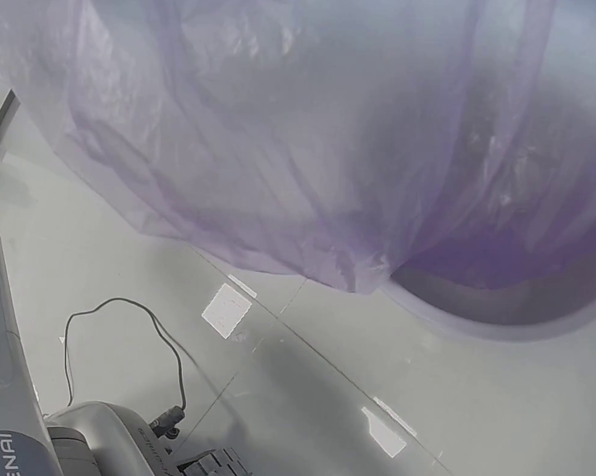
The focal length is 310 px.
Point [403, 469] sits 33.9 centimeters from the camera.
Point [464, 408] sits 34.9 centimeters from the camera.
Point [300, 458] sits 38.8 centimeters from the camera.
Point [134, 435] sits 28.2 centimeters from the camera.
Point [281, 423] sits 42.1 centimeters from the camera.
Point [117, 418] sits 28.7 centimeters from the camera.
